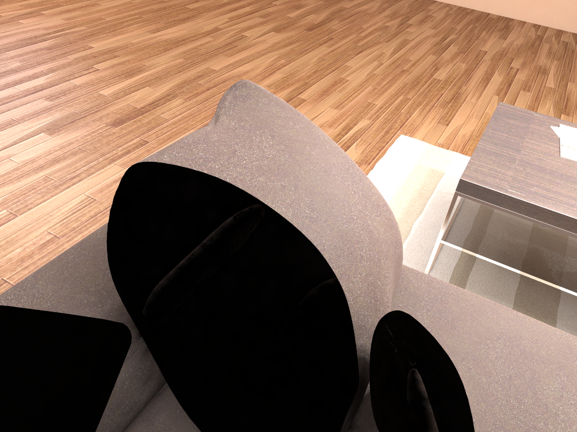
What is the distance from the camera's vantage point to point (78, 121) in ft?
9.62

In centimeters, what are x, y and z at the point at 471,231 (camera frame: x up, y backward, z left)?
(-6, -203, -74)

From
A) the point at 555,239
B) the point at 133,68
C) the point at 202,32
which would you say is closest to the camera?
the point at 555,239

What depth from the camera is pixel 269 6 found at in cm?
535

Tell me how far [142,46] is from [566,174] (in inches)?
129

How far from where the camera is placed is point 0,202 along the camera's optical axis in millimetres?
2263

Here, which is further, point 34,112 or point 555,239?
point 34,112

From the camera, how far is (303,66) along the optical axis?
4053 mm

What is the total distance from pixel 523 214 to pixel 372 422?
1095 mm

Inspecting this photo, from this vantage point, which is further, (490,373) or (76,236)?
(76,236)

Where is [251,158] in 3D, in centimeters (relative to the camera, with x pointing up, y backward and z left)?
(11, -95, 7)

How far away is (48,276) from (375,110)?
2.92m

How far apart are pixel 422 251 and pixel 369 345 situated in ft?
4.83

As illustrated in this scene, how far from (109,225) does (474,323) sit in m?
0.88

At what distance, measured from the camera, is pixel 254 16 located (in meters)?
5.00

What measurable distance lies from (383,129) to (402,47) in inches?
71.6

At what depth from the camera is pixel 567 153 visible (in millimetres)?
2025

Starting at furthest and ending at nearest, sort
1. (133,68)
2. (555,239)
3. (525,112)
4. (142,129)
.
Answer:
(133,68), (142,129), (525,112), (555,239)

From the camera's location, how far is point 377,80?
398 centimetres

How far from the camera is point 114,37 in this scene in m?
4.10

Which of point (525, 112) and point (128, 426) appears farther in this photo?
point (525, 112)

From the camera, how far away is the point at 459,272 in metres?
2.22

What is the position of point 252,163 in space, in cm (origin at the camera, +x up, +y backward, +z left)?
(10, -94, 7)
